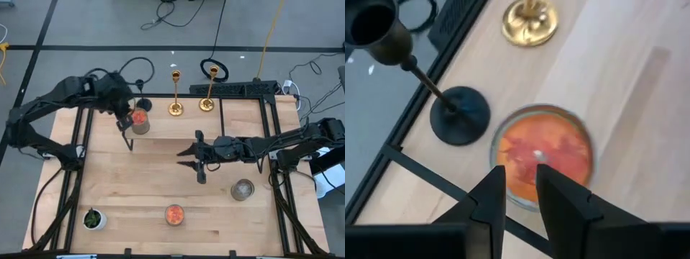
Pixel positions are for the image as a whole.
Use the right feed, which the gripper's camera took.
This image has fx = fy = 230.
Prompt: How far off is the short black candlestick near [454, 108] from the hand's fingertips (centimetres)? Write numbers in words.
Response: Fifteen centimetres.

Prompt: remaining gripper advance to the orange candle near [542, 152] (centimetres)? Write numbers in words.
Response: Six centimetres.

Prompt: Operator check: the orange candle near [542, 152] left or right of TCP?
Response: Right.

